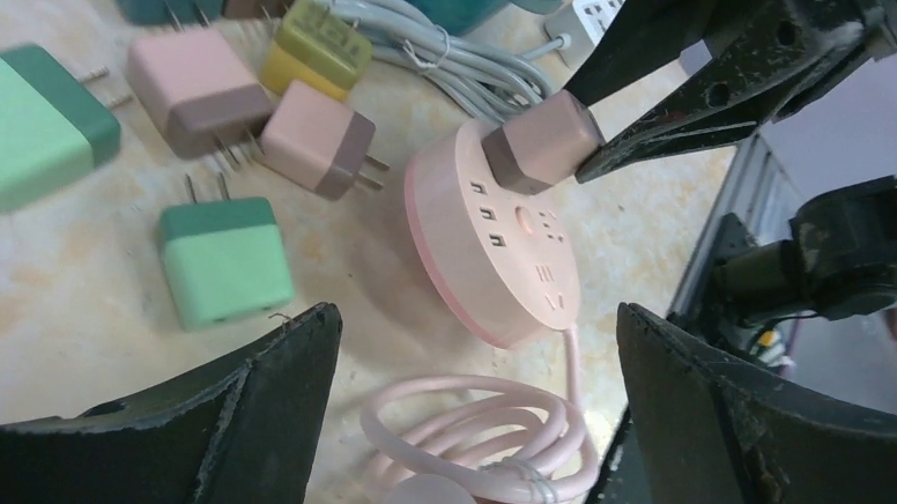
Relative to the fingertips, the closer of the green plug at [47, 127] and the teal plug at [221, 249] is the teal plug.
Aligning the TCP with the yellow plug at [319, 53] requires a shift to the left.
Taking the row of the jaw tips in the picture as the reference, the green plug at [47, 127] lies above it.
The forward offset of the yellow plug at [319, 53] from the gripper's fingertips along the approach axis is 5.2 inches.
